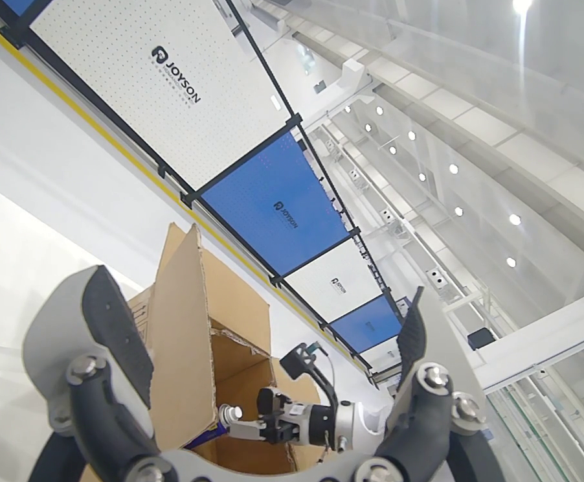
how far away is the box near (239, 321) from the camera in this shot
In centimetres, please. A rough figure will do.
56 cm

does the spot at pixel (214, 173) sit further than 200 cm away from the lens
yes

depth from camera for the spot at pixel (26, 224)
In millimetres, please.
455 mm

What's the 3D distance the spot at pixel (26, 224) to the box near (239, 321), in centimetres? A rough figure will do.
39 cm

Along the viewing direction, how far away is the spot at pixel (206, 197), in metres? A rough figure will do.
2.83 m

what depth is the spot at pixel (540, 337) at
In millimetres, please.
5445 mm

